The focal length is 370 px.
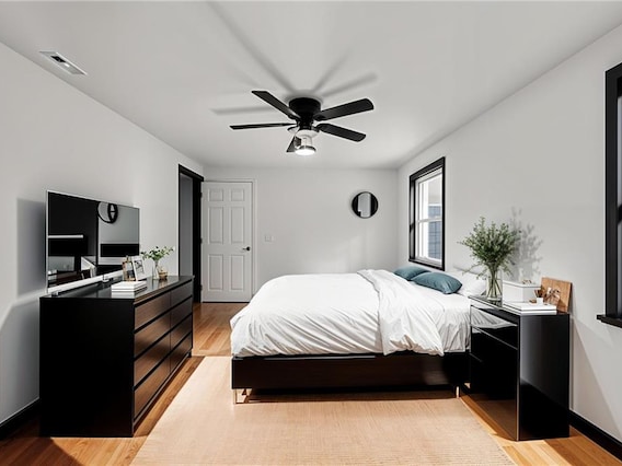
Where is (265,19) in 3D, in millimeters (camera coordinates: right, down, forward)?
(-235, -1100, 1906)

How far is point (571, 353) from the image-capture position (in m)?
2.41

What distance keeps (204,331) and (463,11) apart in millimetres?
4118

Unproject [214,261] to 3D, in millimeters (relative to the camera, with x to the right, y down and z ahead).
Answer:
(-1663, 498, 6330)

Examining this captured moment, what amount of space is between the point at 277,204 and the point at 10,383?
180 inches

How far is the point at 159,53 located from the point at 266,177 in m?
4.11

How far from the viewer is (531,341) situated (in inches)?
89.9

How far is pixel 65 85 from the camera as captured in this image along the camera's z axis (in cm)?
270

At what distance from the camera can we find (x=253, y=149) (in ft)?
16.2

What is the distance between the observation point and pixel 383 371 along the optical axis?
9.29 ft

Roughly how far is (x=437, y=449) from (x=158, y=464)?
1587mm

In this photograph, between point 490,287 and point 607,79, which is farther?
point 490,287

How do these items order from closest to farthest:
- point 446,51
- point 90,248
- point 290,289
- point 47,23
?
point 47,23 < point 446,51 < point 90,248 < point 290,289

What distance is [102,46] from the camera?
2171 millimetres

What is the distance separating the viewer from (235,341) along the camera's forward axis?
2.74 meters

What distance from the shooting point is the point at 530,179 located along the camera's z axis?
2838 mm

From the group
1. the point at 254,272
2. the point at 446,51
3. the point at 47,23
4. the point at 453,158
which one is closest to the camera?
the point at 47,23

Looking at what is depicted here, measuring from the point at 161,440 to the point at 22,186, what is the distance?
71.0 inches

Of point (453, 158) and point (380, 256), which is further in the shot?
point (380, 256)

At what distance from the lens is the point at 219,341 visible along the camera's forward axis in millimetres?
4161

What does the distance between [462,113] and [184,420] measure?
3.47 meters

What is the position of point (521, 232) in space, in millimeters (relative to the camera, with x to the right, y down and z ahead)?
(1660, -4, 2961)

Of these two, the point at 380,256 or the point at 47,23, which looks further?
the point at 380,256
